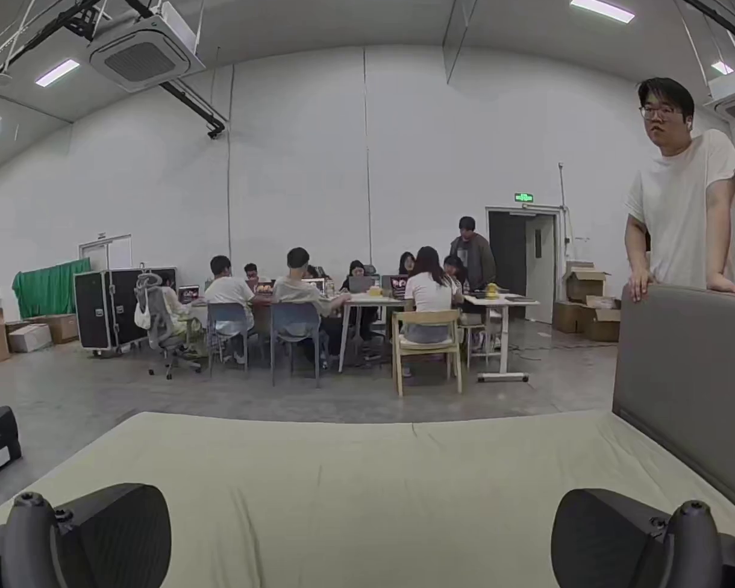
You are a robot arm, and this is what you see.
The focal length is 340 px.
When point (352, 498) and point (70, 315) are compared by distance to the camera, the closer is point (352, 498).
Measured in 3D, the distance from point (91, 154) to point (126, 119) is 1.17 m.
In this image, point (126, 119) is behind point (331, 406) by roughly 2.99 m.
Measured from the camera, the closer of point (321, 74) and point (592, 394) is point (592, 394).
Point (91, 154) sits 5.70 m from the camera.
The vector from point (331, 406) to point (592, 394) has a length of 2.29 m.
